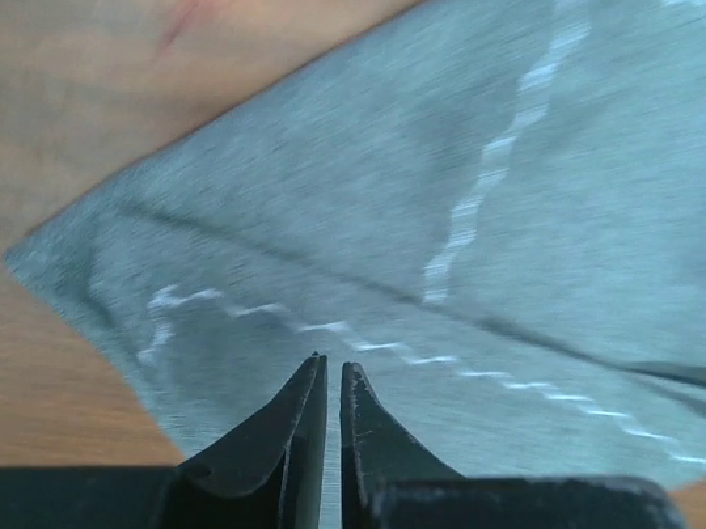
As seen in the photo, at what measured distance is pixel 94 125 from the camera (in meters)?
0.15

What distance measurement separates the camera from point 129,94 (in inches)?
5.79

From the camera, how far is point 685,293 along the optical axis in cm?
21.3

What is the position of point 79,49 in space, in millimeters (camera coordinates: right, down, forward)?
(-74, -58, 141)

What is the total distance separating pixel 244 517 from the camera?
0.04 m

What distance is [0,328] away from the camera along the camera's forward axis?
160 mm

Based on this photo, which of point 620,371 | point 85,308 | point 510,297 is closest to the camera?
point 85,308

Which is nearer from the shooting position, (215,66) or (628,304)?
(215,66)

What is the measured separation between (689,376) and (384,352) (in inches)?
6.02

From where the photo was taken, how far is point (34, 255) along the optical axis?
0.503 feet

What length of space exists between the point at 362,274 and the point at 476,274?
1.69 inches

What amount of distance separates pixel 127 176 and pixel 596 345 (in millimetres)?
188

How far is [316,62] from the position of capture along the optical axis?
0.492ft

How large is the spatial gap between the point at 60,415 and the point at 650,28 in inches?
9.39

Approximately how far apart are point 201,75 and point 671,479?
265 mm

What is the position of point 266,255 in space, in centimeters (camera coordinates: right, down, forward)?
(-2.7, -0.3, 16.1)

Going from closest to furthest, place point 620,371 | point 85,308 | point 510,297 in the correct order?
point 85,308 → point 510,297 → point 620,371

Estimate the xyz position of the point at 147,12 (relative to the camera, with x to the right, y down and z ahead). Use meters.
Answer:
(-0.056, -0.069, 0.142)

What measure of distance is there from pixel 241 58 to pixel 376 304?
3.47 inches

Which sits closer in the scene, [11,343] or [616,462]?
[11,343]

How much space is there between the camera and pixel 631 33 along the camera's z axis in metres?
0.17

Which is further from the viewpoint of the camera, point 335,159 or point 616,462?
point 616,462

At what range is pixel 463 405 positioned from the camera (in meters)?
0.20
